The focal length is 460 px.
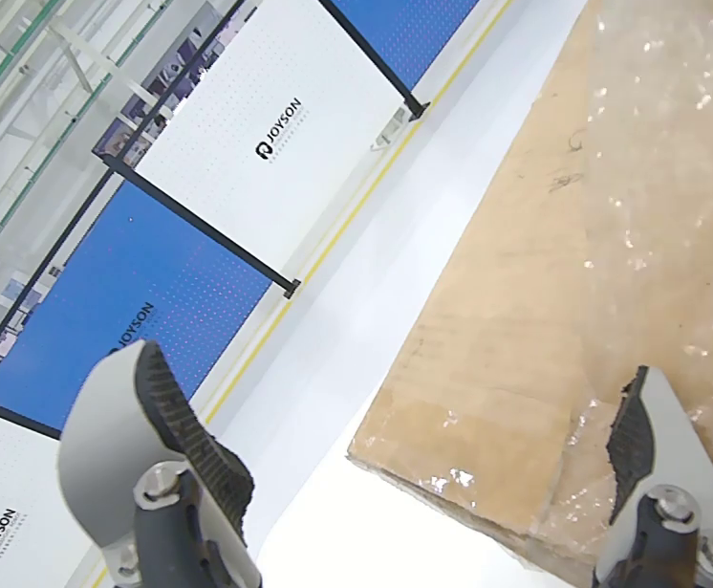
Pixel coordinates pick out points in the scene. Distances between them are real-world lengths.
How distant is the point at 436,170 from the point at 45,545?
3153mm

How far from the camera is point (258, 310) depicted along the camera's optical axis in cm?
297.9

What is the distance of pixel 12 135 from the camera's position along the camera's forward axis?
7856mm

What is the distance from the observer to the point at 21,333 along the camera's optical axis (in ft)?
8.422

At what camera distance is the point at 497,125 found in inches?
86.59

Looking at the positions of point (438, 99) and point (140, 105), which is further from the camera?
point (140, 105)

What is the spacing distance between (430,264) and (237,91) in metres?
1.572

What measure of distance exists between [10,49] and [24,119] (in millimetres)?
1136

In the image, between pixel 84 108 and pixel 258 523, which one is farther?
pixel 84 108

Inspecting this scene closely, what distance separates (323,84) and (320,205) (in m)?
0.677

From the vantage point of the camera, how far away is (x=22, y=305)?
2.591 metres

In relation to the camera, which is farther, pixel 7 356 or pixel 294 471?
pixel 7 356

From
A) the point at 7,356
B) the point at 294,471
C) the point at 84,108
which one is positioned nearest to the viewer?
the point at 294,471

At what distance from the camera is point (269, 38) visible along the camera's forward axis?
108.00 inches

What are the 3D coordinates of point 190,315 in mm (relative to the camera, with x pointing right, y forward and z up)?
(-970, 2834, -130)

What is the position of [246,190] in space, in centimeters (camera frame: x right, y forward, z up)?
(-62.6, 283.0, 58.3)

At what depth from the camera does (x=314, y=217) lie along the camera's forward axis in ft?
9.812

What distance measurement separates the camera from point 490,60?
271.3cm

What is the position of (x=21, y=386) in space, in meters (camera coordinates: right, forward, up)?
(-1.812, 2.598, -0.500)

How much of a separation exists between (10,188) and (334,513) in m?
9.416

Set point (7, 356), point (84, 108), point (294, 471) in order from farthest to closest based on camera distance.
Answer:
point (84, 108) → point (7, 356) → point (294, 471)

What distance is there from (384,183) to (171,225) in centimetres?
122.2

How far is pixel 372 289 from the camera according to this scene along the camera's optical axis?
2187 mm
